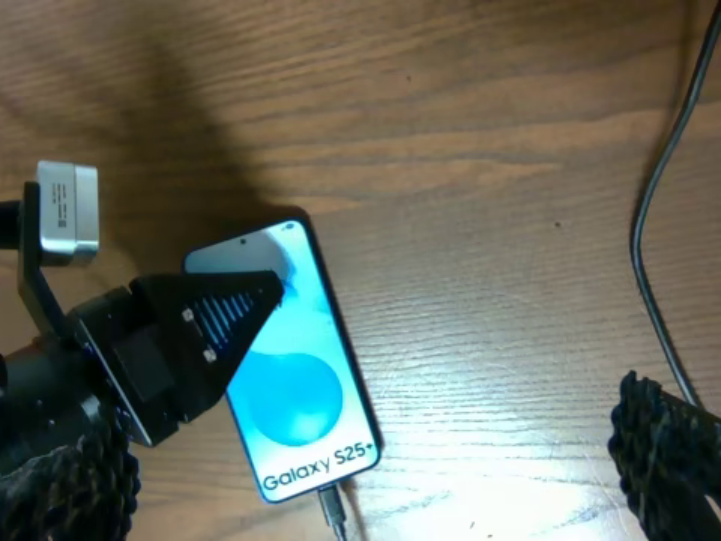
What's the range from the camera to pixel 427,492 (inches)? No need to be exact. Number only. 12
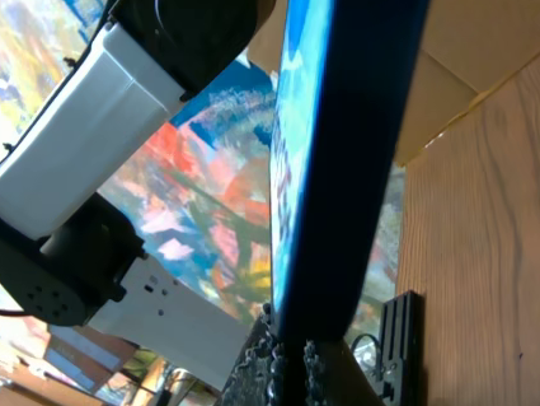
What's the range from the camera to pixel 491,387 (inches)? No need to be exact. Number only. 16
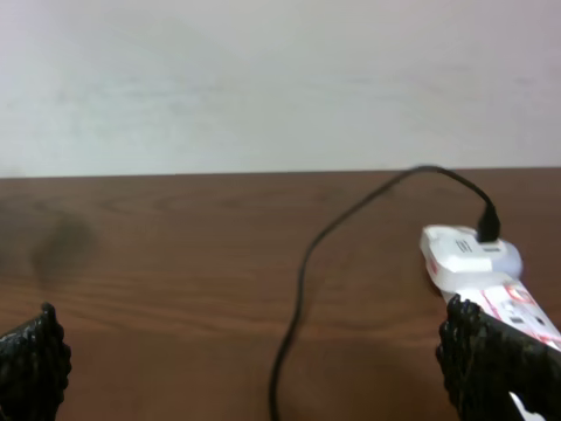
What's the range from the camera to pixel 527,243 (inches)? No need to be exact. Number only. 17
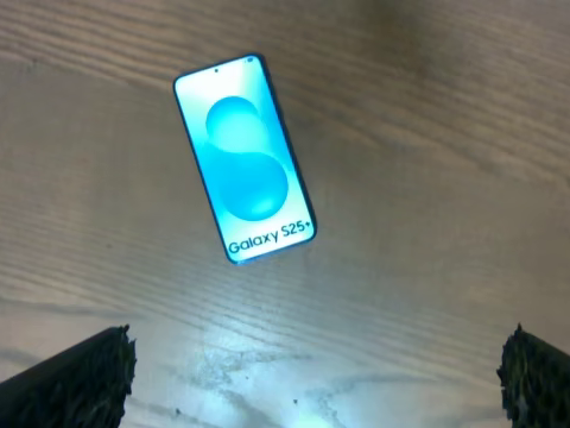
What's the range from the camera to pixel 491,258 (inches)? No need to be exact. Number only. 12
